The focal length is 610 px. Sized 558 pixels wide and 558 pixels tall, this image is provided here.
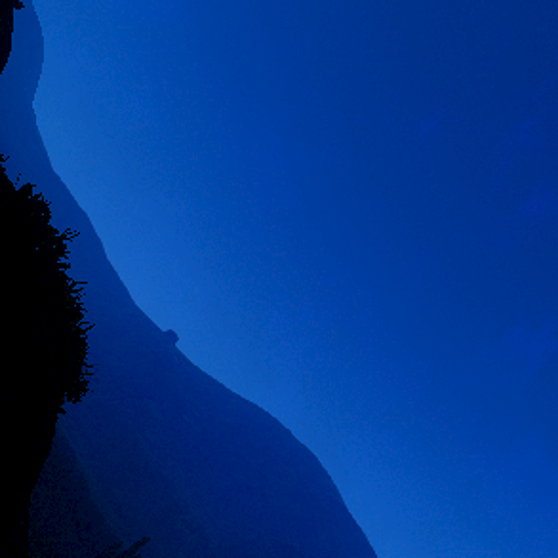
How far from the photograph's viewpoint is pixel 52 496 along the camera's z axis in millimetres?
35992

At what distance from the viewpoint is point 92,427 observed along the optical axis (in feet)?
236

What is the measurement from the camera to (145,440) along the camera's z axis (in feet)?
258

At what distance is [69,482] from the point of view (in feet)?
127

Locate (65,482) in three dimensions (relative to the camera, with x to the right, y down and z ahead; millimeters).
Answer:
(-13462, 13009, 38231)

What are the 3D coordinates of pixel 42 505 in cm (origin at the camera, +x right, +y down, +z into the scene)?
(-1348, 1307, 3451)

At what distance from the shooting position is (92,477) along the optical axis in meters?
61.5

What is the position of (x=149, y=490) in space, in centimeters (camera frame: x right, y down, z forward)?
(-1460, 2406, 6763)

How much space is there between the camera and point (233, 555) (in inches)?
2772

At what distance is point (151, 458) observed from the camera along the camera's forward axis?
75.2 m

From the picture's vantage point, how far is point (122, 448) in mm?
70414

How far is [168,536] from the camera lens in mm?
63012
